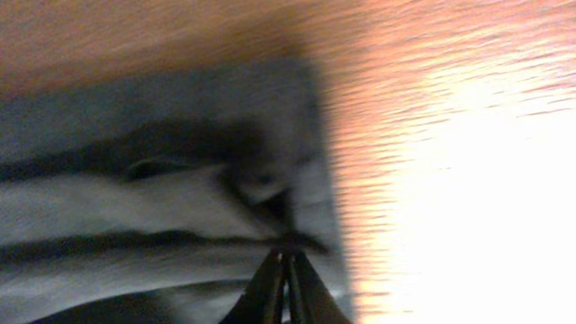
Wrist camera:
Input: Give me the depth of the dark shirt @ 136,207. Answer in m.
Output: 0.103 meters
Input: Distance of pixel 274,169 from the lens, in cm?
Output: 9.2 centimeters
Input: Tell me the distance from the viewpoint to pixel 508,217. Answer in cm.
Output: 8.5 centimeters
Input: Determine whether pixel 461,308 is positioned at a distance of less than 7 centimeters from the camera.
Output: No
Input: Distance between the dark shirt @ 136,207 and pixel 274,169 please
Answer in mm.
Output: 53 millimeters
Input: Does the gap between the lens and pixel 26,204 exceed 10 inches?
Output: No
